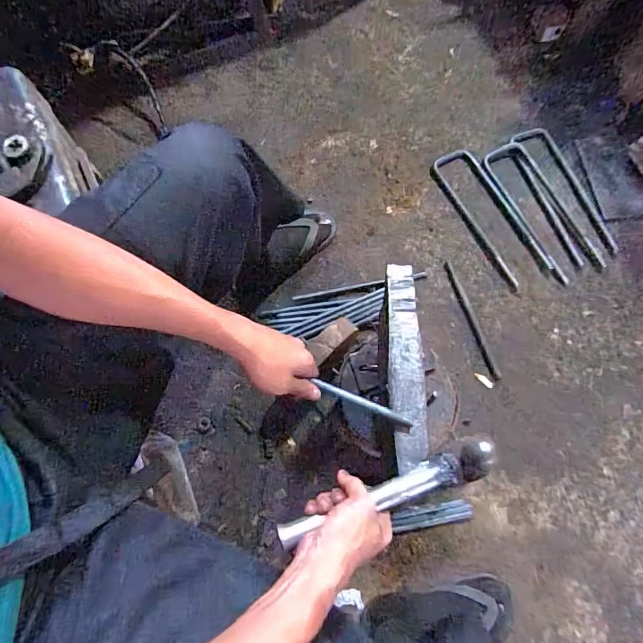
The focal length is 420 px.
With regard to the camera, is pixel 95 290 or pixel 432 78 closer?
pixel 95 290

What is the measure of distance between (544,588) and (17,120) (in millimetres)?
1177

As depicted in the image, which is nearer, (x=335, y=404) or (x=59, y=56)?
(x=335, y=404)

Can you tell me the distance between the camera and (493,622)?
75.6 cm

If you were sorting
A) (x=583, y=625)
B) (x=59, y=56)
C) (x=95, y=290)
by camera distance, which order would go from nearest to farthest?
1. (x=95, y=290)
2. (x=583, y=625)
3. (x=59, y=56)

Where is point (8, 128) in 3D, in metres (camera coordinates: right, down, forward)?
(-0.447, -0.275, 0.572)

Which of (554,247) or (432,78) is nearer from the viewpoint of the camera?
(554,247)

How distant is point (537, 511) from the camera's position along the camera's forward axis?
84.9 centimetres

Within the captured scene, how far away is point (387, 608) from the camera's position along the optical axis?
0.78 meters

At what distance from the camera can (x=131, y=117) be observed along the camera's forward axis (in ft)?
3.34

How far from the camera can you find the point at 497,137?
3.439 feet

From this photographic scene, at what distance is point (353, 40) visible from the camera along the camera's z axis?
1118 millimetres

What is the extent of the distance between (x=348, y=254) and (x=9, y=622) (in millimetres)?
817

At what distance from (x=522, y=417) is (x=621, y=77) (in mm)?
830

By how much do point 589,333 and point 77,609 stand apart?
102.6 centimetres

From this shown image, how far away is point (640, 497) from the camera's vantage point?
87.7 centimetres

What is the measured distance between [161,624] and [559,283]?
97.7 centimetres

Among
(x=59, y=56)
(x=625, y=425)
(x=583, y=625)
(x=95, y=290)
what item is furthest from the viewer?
(x=59, y=56)

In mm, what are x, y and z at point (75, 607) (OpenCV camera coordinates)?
(-212, 245, 355)

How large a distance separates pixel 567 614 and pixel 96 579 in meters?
0.84

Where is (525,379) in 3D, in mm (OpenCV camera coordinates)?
(428, 122, 917)

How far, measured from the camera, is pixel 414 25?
1140 millimetres

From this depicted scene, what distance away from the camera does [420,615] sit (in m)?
0.76
